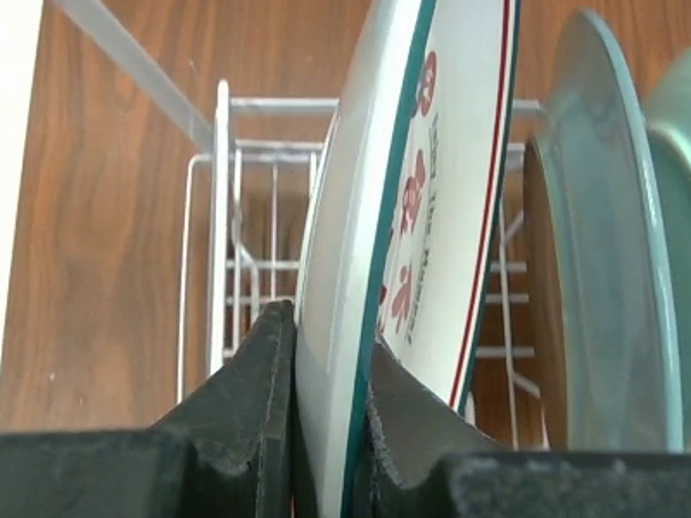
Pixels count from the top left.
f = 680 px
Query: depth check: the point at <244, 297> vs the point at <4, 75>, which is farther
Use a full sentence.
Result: Between the point at <244, 297> and the point at <4, 75>, the one lying at greater depth is the point at <244, 297>.
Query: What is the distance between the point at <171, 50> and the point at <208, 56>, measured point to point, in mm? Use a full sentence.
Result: Going straight from the point at <171, 50> to the point at <208, 56> covers 24 mm.
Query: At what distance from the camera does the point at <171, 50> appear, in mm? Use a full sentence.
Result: Measured from the camera, the point at <171, 50> is 436 mm away.
